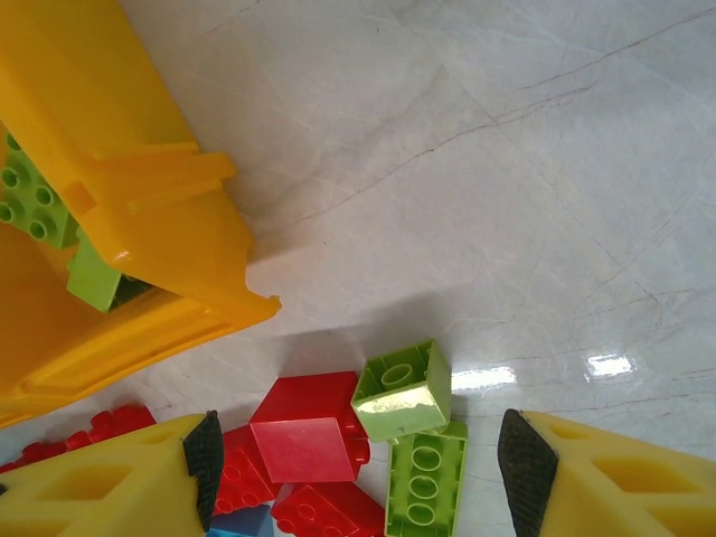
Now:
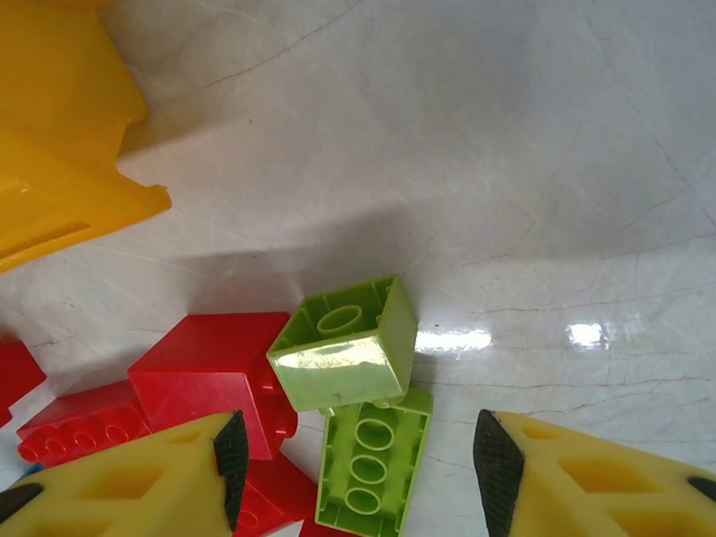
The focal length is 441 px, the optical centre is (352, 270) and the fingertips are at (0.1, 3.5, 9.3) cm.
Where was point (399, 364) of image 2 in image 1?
[442, 403]
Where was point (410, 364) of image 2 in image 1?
[449, 402]
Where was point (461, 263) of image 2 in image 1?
[478, 328]
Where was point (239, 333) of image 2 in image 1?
[323, 389]
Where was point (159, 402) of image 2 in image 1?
[272, 444]
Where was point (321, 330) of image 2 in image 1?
[385, 383]
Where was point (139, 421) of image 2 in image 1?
[246, 460]
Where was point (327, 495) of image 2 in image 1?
[392, 512]
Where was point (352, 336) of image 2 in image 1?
[410, 386]
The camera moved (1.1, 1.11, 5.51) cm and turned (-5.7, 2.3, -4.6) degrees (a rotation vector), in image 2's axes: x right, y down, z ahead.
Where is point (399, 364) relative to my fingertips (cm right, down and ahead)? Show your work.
In image 1: (442, 403)
Lens distortion: small
Corrected for the turn = (442, 403) rotated by (5.7, -2.3, 4.6) degrees = (413, 361)
Parallax in x = 413 - 399 = 14 px
Pixels from centre = 413 - 352 = 61 px
Depth = (focal length · move right - pixels from centre · move ahead) / parallax = (441 · 1.1 - 61 · 5.51) / 14 = (485.1 - 336.11) / 14 = 148.99 / 14 = 10.6 cm
Right of the camera = (x - centre x) · depth / focal length = (399 - 352) · 10.6 / 441 = 1.1 cm
Down from the camera = (y - centre y) · depth / focal length = (364 - 270) · 10.6 / 441 = 2.3 cm
Offset = (right, down, depth) - fingertips = (1.1, 2.3, 10.6) - (0.1, 3.5, 9.3) = (1.0, -1.2, 1.3) cm
Between the fingers? no
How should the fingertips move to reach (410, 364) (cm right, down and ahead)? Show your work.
In image 1: (449, 402)
Lens distortion: small
Corrected for the turn = (449, 402) rotated by (5.7, -2.3, 4.6) degrees = (420, 361)
Parallax in x = 420 - 410 = 10 px
Pixels from centre = 420 - 352 = 68 px
Depth = (focal length · move right - pixels from centre · move ahead) / parallax = (441 · 1.1 - 68 · 5.51) / 10 = (485.1 - 374.68) / 10 = 110.42 / 10 = 11.0 cm
Right of the camera = (x - centre x) · depth / focal length = (410 - 352) · 11.0 / 441 = 1.4 cm
Down from the camera = (y - centre y) · depth / focal length = (364 - 270) · 11.0 / 441 = 2.3 cm
Offset = (right, down, depth) - fingertips = (1.4, 2.3, 11.0) - (0.1, 3.5, 9.3) = (1.3, -1.2, 1.7) cm
Between the fingers? no
